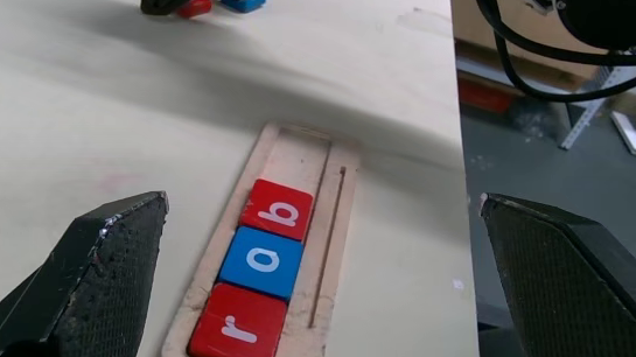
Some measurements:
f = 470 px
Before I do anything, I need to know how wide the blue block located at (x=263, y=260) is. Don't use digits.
three centimetres
